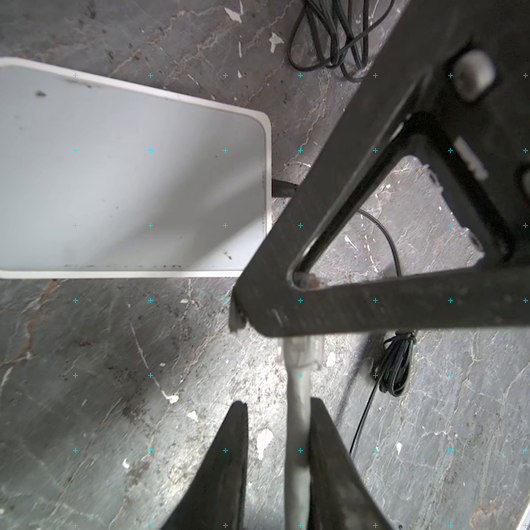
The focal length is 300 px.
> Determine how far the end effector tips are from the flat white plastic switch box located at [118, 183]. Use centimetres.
9.5 cm
